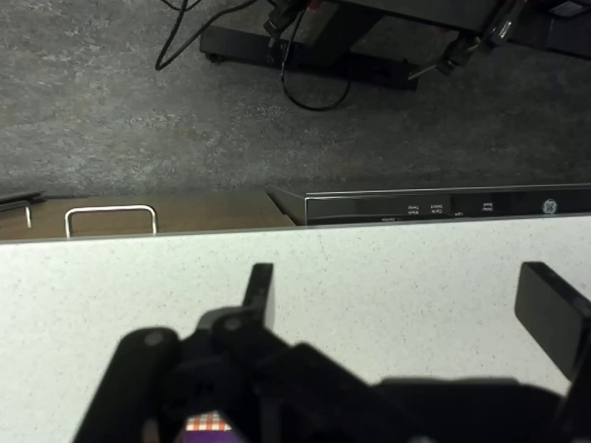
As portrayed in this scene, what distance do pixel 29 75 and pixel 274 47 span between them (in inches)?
26.16

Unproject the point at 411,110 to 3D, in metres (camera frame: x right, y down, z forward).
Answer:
(0.352, -0.338, 1.364)

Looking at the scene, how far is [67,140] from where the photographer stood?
127.7 centimetres

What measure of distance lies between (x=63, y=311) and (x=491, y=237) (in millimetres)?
464

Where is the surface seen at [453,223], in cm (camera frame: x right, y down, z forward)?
(17.5, 0.2, 49.8)

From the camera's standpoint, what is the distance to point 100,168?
129.8 cm

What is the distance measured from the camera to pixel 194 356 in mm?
112

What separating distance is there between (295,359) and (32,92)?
1407 millimetres

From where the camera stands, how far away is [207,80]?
1286mm

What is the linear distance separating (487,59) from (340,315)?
1.19 m

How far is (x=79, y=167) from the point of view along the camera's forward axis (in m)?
1.29

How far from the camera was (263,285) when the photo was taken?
13.8cm

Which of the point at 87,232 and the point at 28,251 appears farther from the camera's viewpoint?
the point at 87,232

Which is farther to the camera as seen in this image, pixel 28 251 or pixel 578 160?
pixel 578 160

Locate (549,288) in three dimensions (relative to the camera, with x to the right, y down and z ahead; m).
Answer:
(0.077, 0.021, 0.136)

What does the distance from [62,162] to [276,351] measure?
136.7 cm

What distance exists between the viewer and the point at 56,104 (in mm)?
1257

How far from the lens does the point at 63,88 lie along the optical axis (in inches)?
49.27

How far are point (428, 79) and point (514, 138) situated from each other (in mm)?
343

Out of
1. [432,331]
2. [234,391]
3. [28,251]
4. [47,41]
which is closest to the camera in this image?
[234,391]

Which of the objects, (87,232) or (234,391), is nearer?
(234,391)

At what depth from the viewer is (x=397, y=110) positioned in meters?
1.36

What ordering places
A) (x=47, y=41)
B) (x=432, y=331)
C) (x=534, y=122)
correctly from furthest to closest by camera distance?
(x=534, y=122), (x=47, y=41), (x=432, y=331)
